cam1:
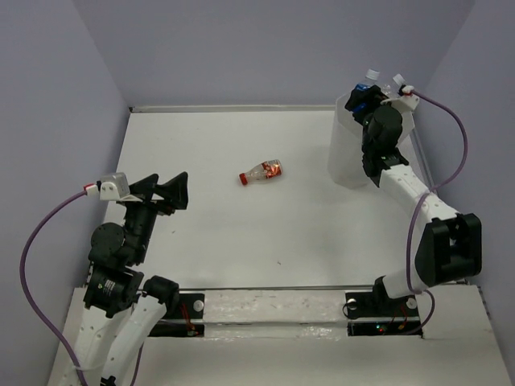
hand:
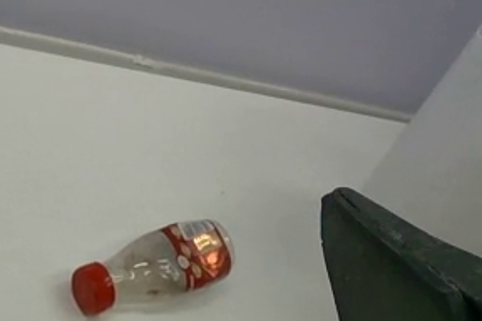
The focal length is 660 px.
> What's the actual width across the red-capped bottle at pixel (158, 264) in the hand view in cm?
5.3
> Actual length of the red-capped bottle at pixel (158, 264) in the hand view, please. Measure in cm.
14.9
